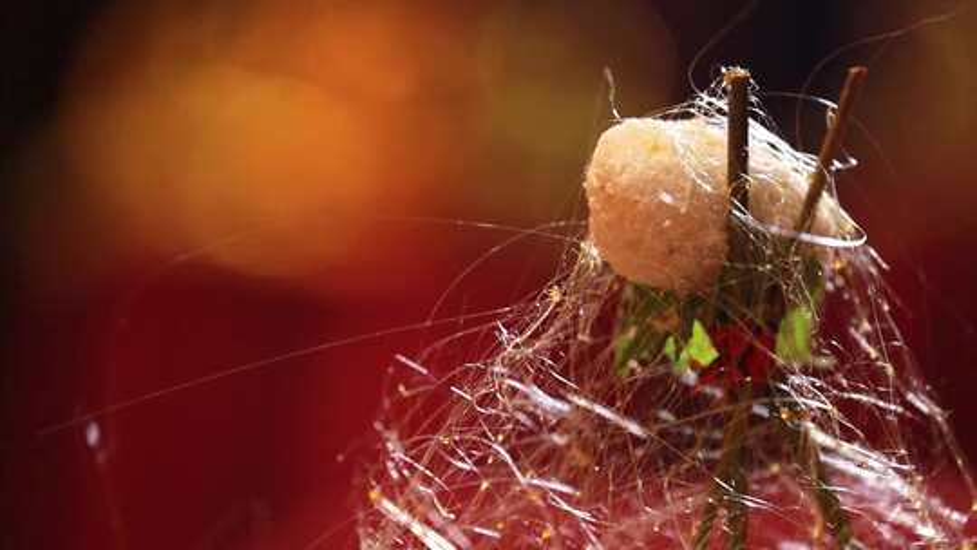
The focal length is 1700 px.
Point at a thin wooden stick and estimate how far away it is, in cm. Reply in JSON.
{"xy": [831, 145], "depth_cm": 20.6}
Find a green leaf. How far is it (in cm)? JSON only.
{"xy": [795, 335], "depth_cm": 21.2}
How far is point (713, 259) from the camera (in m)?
0.210
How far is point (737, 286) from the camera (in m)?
0.212
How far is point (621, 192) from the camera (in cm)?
20.9
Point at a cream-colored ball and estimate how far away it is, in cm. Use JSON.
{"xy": [684, 199], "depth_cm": 20.9}
